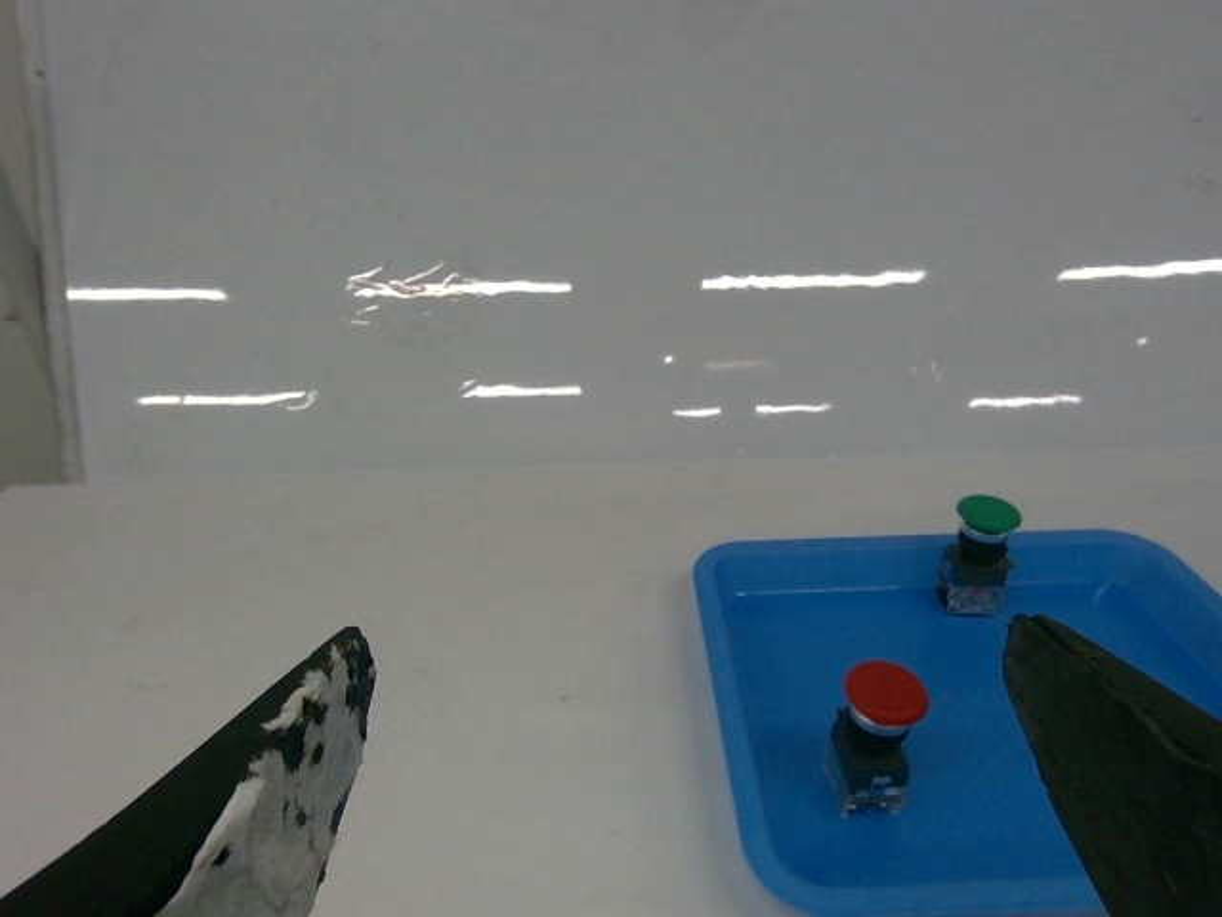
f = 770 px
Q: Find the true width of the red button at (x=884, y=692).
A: 3.7 centimetres
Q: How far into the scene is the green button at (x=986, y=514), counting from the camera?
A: 48.6 centimetres
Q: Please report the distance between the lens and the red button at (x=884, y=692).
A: 35.6 centimetres
